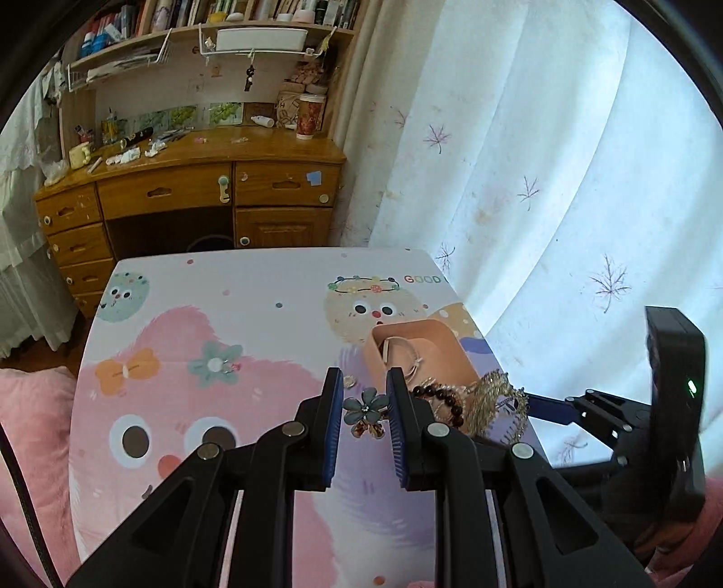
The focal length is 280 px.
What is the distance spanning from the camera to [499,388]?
0.170 meters

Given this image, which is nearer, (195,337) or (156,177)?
(195,337)

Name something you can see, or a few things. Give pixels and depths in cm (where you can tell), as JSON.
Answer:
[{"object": "cartoon-printed counter", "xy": [253, 317], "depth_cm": 38.5}, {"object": "grey-blue flower brooch", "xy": [365, 408]}]

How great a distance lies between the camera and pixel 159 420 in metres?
0.246

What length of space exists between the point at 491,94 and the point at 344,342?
1.722 ft

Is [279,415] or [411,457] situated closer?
[411,457]

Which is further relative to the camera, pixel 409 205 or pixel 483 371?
pixel 409 205

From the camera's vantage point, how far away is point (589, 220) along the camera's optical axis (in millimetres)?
238

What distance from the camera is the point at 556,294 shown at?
306mm

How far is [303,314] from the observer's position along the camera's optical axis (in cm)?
41.3

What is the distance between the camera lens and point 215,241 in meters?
1.016

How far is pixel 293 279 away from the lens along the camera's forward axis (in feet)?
1.498

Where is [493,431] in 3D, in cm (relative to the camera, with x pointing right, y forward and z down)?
(8.8, 15.7, 8.3)

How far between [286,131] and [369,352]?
98.6cm

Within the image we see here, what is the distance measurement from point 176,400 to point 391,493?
276mm

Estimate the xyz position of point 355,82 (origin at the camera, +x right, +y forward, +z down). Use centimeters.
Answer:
(-1.8, 69.9, -74.0)

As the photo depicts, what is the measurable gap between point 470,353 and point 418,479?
40.8 centimetres

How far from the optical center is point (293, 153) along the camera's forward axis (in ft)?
2.399
